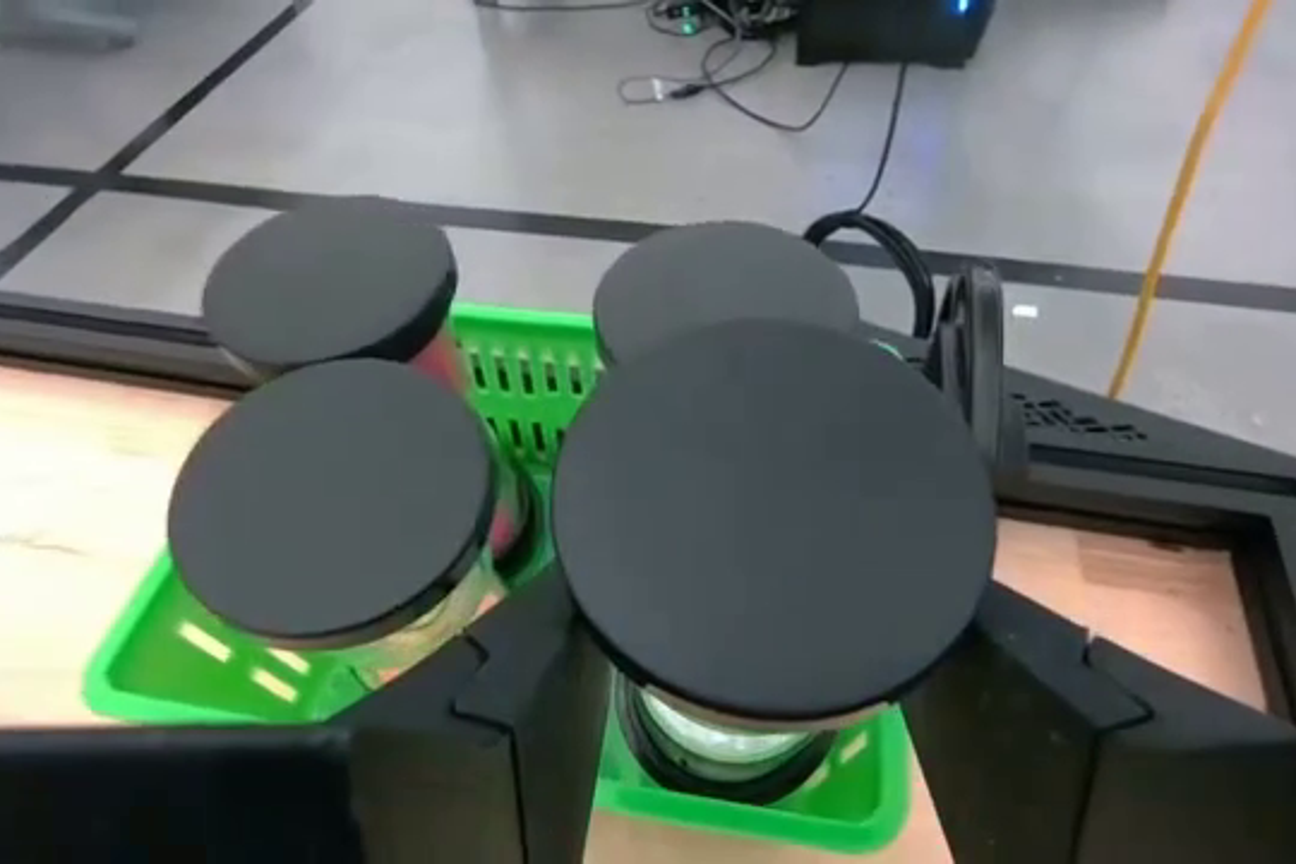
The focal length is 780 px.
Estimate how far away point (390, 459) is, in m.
0.12
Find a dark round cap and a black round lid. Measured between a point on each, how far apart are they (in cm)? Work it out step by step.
Dark round cap: pixel (706, 274), depth ~ 14.7 cm
Black round lid: pixel (327, 517), depth ~ 11.5 cm
Offset across the image ~ 7.2 cm
Depth offset = 14.7 - 11.5 = 3.2 cm
Distance = sqrt(offset across the image**2 + depth offset**2) = sqrt(7.2**2 + 3.2**2) = 7.9 cm
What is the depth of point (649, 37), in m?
2.18
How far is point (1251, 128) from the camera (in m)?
1.75
